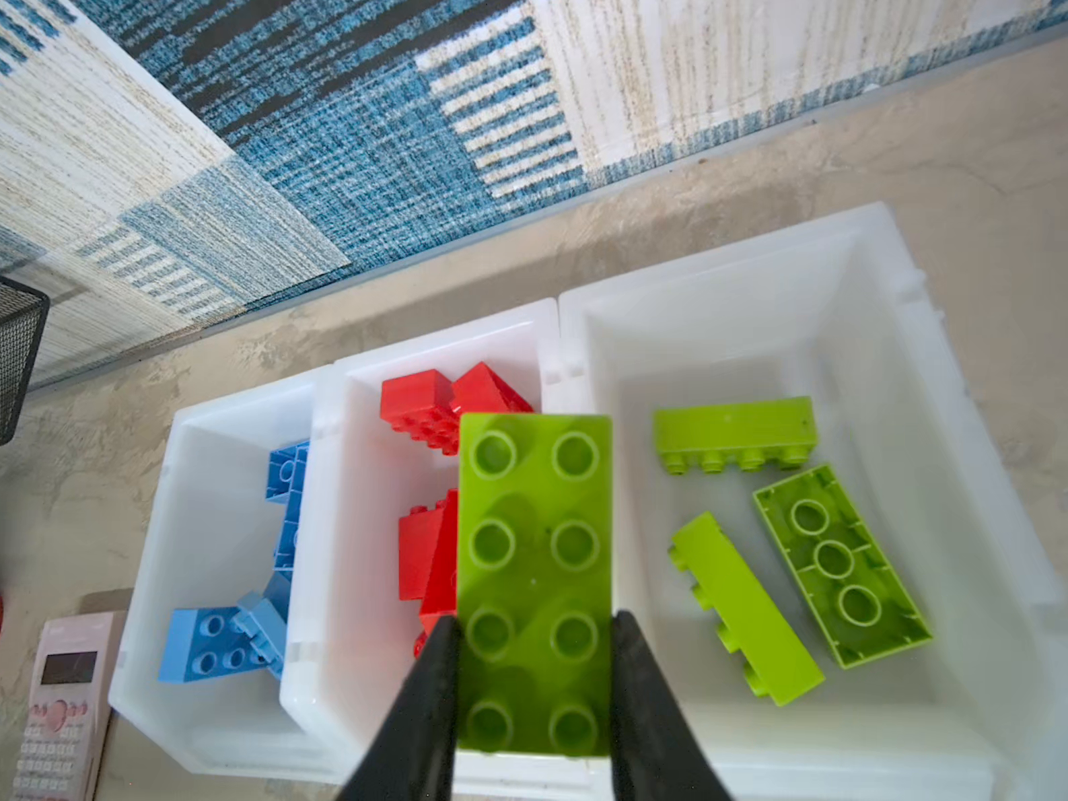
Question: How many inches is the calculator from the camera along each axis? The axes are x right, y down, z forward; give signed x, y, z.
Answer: -12.6, 8.1, 12.4

